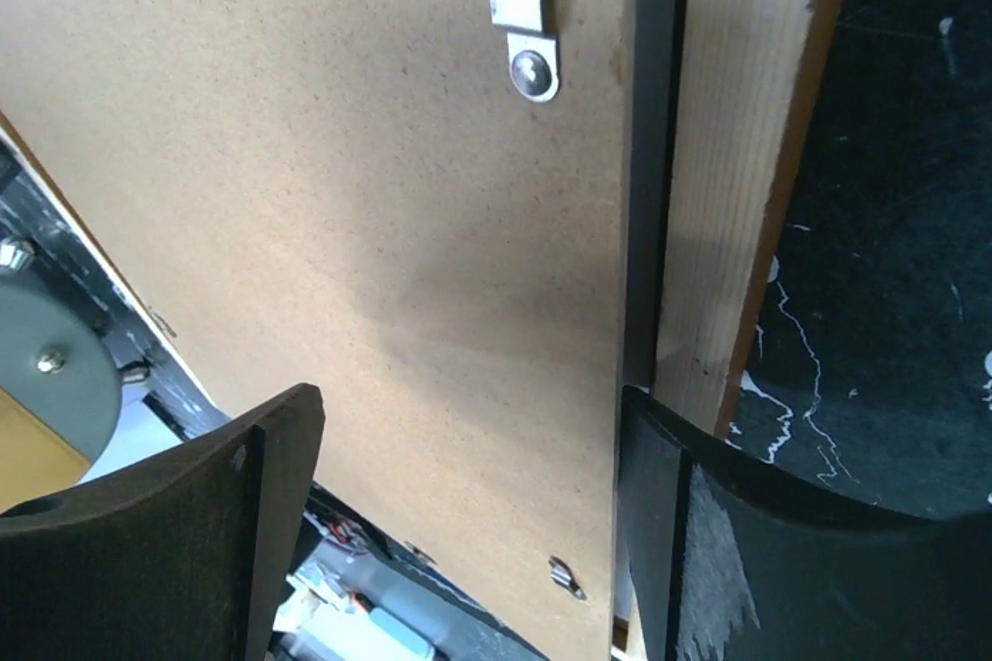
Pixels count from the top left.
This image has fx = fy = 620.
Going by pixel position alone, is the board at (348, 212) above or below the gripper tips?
In the image, the board at (348, 212) is above the gripper tips.
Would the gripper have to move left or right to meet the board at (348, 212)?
Measured against the claw, the board at (348, 212) lies left.
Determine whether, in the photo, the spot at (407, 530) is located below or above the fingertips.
The spot at (407, 530) appears below the fingertips in the photo.
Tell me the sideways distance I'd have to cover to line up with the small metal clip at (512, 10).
The left/right gap between the gripper fingers and the small metal clip at (512, 10) measures 11 millimetres right.
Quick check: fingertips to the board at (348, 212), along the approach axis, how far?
The forward offset of the board at (348, 212) from the gripper's fingertips along the approach axis is 43 millimetres.
